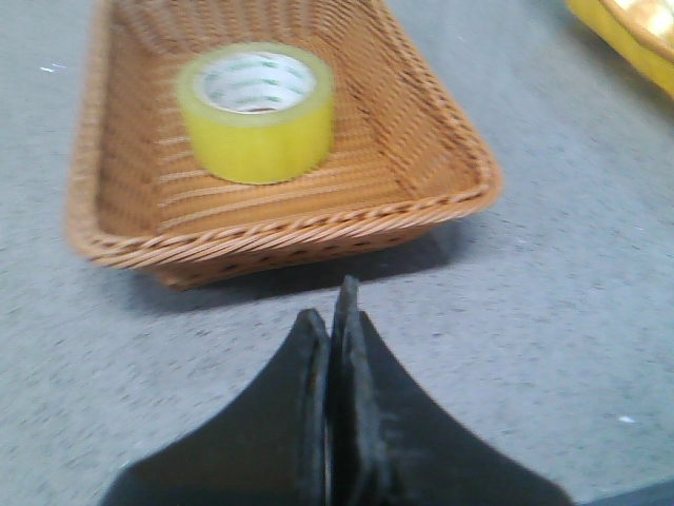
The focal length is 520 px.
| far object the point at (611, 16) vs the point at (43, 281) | point at (611, 16) |
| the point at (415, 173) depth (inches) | 14.4 |
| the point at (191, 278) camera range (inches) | 12.1 |
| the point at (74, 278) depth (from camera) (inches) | 12.8 |
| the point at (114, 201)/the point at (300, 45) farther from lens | point at (300, 45) |
